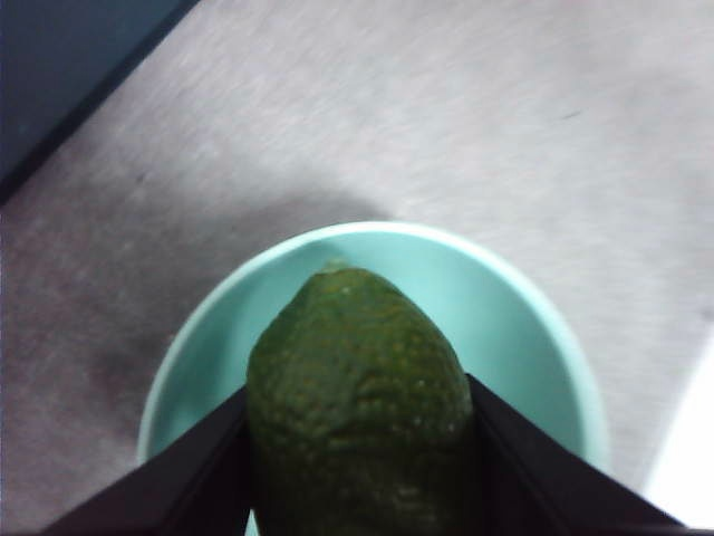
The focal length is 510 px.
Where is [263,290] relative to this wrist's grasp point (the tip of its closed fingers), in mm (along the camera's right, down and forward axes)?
(-30, -23, 21)

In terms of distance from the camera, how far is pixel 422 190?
0.204 metres

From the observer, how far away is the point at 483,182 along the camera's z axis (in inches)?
8.30

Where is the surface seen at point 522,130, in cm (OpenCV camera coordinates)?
(6.8, -6.0, 21.9)

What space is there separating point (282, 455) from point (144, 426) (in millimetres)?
52

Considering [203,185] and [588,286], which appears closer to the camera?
[203,185]

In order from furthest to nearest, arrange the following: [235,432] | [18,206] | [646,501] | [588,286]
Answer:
[588,286]
[18,206]
[235,432]
[646,501]

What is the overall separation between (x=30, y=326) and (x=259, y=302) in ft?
0.270

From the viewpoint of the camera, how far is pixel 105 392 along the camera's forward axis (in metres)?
0.169

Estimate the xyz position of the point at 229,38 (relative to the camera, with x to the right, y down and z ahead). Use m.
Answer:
(-0.052, -0.089, 0.196)

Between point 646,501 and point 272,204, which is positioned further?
point 272,204

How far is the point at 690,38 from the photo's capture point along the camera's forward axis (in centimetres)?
24.8

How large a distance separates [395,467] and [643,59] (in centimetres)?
24.1

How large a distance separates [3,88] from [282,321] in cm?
15.0

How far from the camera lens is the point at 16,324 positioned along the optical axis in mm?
166

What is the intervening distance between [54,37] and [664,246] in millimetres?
257

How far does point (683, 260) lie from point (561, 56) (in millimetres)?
106

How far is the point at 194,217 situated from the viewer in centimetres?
18.3

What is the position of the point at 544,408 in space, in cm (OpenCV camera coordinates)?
(5.4, 4.2, 15.3)

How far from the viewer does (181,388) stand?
129 millimetres

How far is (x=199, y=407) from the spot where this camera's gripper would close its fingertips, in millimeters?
51

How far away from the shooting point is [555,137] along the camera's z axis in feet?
0.728

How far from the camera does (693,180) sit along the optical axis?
0.235 metres

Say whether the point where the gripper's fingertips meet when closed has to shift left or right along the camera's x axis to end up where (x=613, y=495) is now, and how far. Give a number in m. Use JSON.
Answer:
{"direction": "right", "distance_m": 0.035}

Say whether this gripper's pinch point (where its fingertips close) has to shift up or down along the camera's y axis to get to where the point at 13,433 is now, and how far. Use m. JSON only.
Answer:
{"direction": "down", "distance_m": 0.023}

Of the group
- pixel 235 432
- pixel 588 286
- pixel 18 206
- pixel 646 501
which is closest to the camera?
pixel 646 501

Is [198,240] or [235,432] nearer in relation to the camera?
[235,432]
